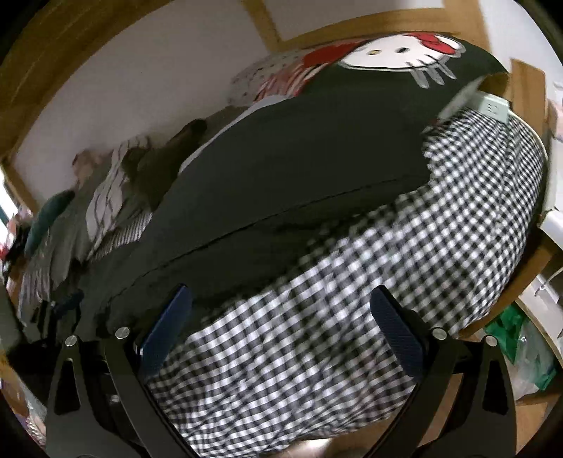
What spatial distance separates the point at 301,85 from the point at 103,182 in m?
0.893

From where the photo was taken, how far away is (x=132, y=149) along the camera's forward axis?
0.834 meters

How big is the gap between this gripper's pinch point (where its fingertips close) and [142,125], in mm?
1355

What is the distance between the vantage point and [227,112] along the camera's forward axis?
3.194 ft

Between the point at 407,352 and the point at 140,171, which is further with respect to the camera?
the point at 140,171

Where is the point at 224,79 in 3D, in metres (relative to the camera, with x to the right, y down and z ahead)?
(-0.344, -0.908, 1.056)

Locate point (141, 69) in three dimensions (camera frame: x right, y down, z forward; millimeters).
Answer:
(-815, -925, 796)

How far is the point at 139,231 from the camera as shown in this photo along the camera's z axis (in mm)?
441

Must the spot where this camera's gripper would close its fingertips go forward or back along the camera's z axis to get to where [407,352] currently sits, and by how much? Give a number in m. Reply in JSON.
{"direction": "back", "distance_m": 0.062}

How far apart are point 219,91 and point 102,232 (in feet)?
3.406

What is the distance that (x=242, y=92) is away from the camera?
0.942 metres

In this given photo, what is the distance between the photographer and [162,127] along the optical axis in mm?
1052

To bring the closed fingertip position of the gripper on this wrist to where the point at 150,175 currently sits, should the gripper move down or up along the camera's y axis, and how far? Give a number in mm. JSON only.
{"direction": "up", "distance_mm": 186}

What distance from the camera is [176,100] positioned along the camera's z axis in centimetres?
100.6

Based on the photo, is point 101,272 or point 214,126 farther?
point 214,126

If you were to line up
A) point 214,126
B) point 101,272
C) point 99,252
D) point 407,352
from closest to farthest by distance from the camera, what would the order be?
point 407,352, point 101,272, point 99,252, point 214,126

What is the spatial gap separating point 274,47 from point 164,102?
2.446 feet

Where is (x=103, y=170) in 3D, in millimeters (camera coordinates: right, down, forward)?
(-911, -297, 796)

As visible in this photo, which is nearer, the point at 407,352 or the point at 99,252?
the point at 407,352

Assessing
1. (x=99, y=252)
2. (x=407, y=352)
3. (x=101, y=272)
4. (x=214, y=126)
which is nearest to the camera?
(x=407, y=352)

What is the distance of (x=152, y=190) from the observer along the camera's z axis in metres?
0.498

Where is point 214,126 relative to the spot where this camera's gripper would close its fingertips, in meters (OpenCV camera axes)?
(-0.292, -0.479, 0.702)

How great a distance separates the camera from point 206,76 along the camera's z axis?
3.292 ft

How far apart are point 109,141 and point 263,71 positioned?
0.987 m

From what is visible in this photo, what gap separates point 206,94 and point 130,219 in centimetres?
93.9

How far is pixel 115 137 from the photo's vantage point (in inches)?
36.77

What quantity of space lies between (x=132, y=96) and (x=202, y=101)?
1.480 feet
